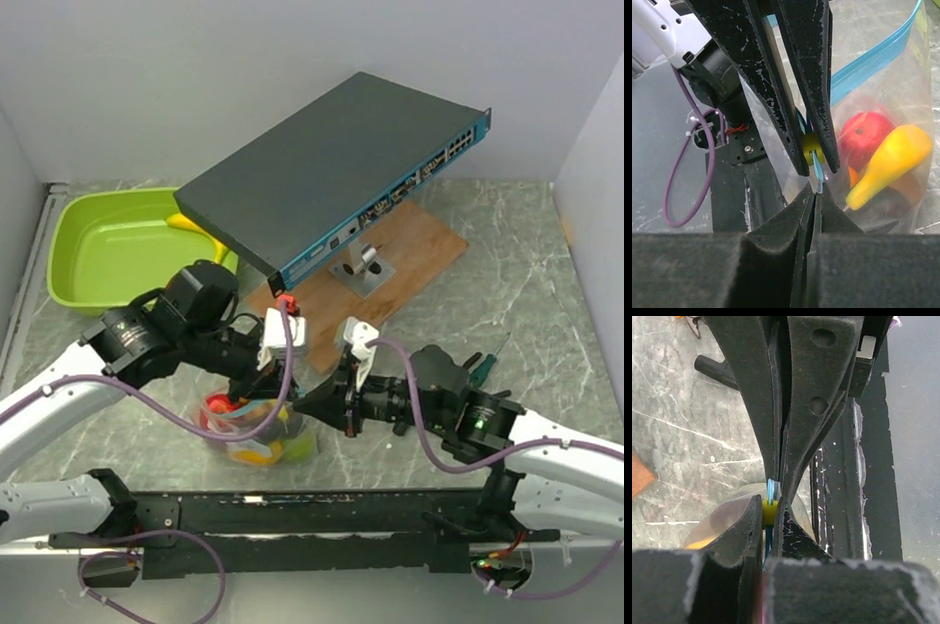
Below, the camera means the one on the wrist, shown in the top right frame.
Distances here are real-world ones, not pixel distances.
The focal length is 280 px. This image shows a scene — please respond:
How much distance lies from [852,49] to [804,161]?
0.431 m

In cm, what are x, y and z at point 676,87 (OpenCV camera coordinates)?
(-22.4, -13.8, 61.6)

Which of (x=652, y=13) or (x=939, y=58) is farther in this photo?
(x=939, y=58)

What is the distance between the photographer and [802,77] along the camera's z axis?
10.0 cm

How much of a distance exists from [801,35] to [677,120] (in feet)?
1.681

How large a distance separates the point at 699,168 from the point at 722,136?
63 mm

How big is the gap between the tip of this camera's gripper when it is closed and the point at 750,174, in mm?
290

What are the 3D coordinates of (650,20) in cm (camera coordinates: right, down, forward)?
(-15.2, -15.2, 33.9)

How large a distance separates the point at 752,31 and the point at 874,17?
514 mm

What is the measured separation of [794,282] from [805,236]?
24 millimetres

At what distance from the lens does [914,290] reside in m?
0.027

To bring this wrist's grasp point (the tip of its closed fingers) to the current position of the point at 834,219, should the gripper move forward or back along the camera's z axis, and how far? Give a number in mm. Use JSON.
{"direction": "back", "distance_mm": 59}

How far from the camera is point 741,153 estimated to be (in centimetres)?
45.1

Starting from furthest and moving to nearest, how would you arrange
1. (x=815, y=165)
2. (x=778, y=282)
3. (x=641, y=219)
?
(x=641, y=219) > (x=815, y=165) > (x=778, y=282)

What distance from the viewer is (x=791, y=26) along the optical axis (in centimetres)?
8.9

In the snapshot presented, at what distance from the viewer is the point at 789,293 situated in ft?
0.194

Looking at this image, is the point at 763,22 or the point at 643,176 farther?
the point at 643,176

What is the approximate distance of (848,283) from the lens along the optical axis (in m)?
0.029

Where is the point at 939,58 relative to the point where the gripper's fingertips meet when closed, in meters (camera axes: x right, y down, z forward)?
(0.228, -0.171, 0.264)

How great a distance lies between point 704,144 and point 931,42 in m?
0.420

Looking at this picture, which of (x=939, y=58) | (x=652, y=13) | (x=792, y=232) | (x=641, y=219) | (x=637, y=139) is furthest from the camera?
(x=637, y=139)

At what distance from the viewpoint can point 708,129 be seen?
1.500ft

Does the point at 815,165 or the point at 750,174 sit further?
the point at 750,174

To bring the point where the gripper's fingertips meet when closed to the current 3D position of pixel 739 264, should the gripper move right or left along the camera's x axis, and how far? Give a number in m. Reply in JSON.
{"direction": "left", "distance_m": 0.022}

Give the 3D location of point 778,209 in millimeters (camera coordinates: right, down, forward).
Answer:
(-10, 75, 386)

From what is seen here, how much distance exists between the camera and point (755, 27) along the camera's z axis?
8.9cm

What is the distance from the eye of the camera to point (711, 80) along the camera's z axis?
371 mm
